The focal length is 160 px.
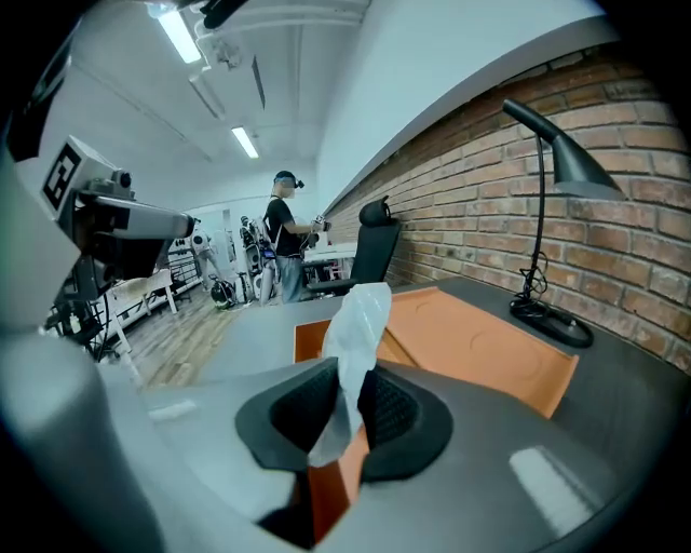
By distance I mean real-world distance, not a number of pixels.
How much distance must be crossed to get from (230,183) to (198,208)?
1.300 m

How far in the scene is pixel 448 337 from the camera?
169 millimetres

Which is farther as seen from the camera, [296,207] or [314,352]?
[296,207]

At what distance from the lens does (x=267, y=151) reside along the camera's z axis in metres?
3.182

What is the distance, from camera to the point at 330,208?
3.033 meters

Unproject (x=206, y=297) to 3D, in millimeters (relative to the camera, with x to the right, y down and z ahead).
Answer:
(-2877, 435, 2795)

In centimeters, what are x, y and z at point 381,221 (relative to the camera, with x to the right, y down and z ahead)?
(21.7, -32.9, 94.8)

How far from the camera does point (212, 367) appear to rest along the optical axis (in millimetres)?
237

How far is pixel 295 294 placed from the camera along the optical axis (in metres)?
1.618

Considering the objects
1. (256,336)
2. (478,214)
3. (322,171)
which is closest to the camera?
(256,336)

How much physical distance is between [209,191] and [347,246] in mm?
4665

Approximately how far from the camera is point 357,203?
5.691ft

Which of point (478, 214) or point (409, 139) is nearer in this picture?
point (478, 214)

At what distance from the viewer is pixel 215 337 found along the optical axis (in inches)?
59.39

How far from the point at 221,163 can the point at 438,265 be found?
5468 millimetres

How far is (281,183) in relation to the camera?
1368 millimetres

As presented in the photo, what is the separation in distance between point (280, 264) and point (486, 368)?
160.3 centimetres

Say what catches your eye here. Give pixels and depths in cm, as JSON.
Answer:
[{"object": "tissue", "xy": [362, 320], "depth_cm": 9.4}, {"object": "orange box", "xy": [476, 347], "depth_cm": 14.3}]
